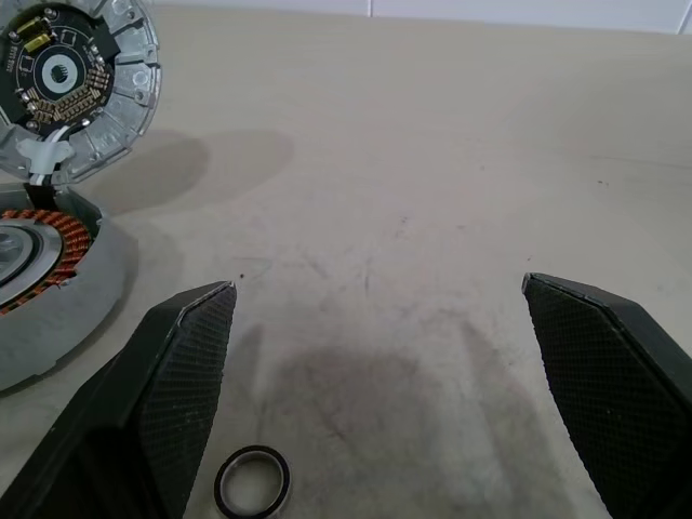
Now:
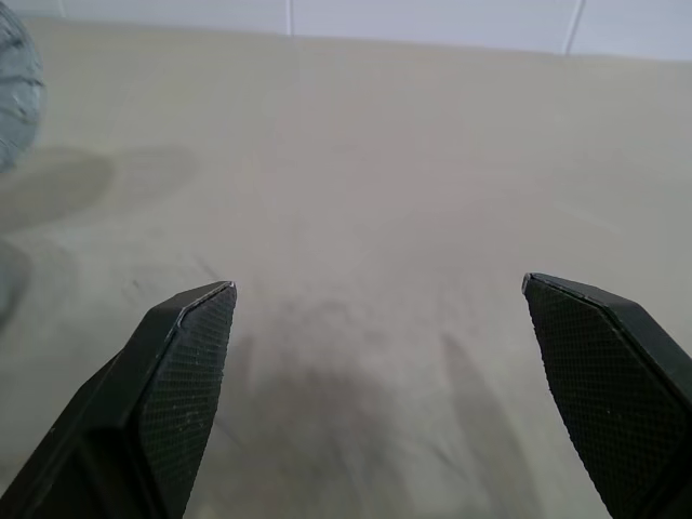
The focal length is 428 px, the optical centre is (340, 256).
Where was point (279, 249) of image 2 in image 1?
[386, 246]
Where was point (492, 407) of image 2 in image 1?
hidden
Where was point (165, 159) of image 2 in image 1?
[259, 144]
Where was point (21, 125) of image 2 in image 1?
[137, 108]
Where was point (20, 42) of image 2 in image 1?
[140, 22]
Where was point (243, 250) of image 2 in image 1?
[348, 245]
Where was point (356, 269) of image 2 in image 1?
[473, 273]
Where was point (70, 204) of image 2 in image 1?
[170, 188]
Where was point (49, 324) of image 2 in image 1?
hidden
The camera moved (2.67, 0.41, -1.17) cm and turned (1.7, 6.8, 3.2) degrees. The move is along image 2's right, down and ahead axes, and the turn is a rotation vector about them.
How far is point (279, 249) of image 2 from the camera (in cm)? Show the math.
Same point in image 1: (386, 246)
Lens distortion: small
Corrected for the turn = (386, 246) rotated by (-1.7, -6.8, -3.2) degrees = (335, 258)
Disparity in x = 335 − 279 = 56 px
Pixels from centre = 335 − 340 = -5 px
Depth = (focal length × move right − pixels from centre × move ahead) ÷ disparity = (428 × 2.67 − (-5) × (-1.17)) ÷ 56 = (1142.76 − 5.85) ÷ 56 = 1136.91 ÷ 56 = 20.3 cm
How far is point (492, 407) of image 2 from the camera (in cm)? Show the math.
Same point in image 1: hidden, so can't triangulate
Estimated depth ≈ 13.9 cm
